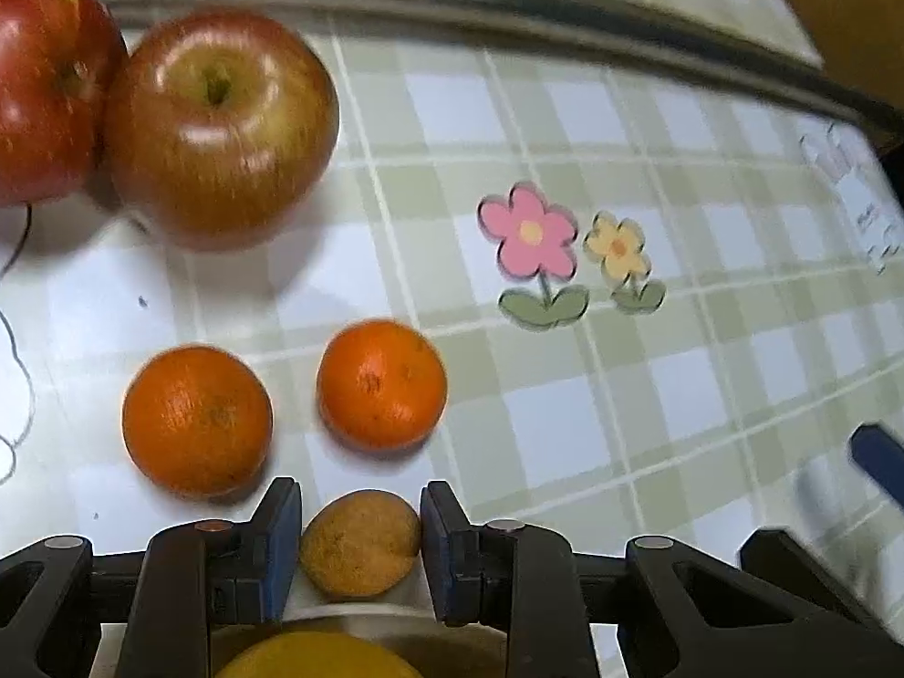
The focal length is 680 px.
> the small brown fruit seen at column 360, row 544 broader than 1 centimetre
True or false?
true
> What distance separates the small brown fruit seen at column 360, row 544 from the camera?
approx. 14 centimetres
